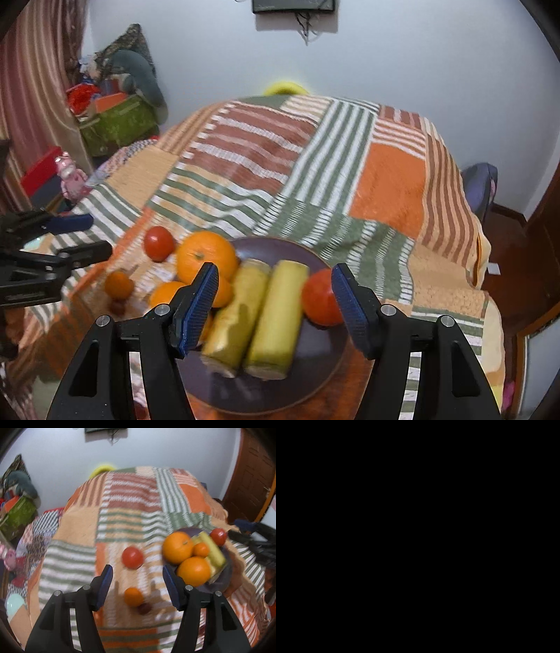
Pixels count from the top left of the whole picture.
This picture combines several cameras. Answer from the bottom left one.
Which of the small dark red fruit seen at <144, 608> and the red tomato seen at <133, 558> is at the front, depth-wise?
(a) the red tomato
(b) the small dark red fruit
(b)
Before I do anything, I need to know how wide the red tomato seen at <133, 558> is.
(a) 0.9 inches
(b) 3.8 inches
(c) 7.8 inches
(d) 1.9 inches
(d)
